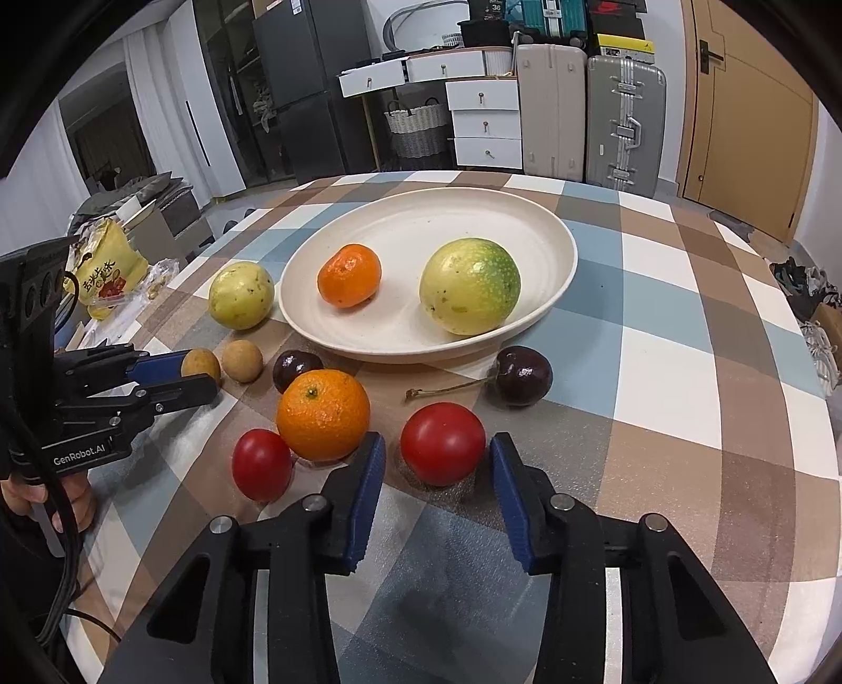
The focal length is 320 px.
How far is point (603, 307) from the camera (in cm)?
18.0
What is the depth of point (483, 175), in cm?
34.8
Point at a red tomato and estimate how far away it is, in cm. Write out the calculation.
Location: (442, 440)
Endpoints: (411, 468), (476, 416)
Apparent span = √((476 - 411)² + (468 - 416)²) = 83 px
Physical span ≈ 3.1 cm
Distance from the camera = focal length × physical span / apparent span = 320 × 3.1 / 83 = 12.0 cm
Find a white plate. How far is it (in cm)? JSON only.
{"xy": [390, 329], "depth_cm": 18.5}
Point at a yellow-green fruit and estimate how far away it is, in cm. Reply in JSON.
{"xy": [469, 290], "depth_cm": 14.0}
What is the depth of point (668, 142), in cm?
113.1
